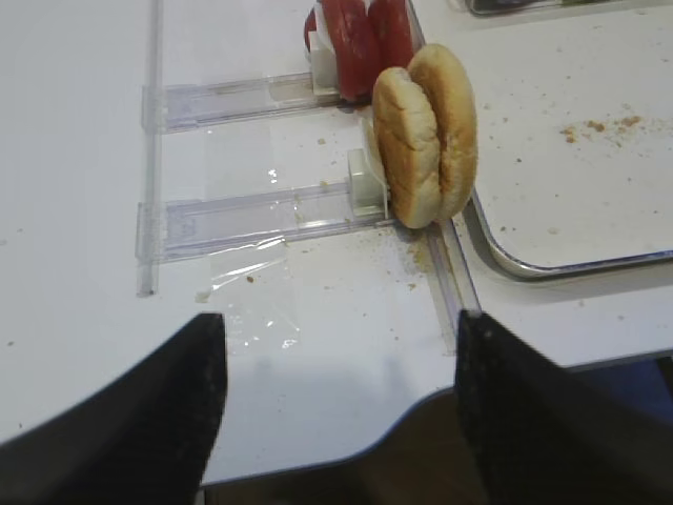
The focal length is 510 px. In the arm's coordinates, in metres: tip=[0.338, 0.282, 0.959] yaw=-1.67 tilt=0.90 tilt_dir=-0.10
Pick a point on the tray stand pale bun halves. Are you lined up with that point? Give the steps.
Tray stand pale bun halves: pixel (421, 130)
Going straight down, the gripper lands at: (338, 444)
Error right in the picture ~ 0.040 m
Error up in the picture ~ 0.125 m
Picture right, in the arm's axes = (cos(yaw), sin(yaw)) = (cos(-1.67), sin(-1.67)) = (-0.099, -0.995)
Picture up, in the arm's axes = (-sin(yaw), cos(yaw)) = (0.995, -0.099)
Move = error right * picture right + error up * picture up = 0.040 * (-0.099, -0.995) + 0.125 * (0.995, -0.099) = (0.120, -0.052) m
New position = tip + move = (0.338, 0.282) + (0.120, -0.052) = (0.458, 0.230) m
Distance to move = sqrt(0.120**2 + (-0.052)**2) = 0.131 m
Lined up (within 0.02 m)? 0.131 >= 0.02, so no
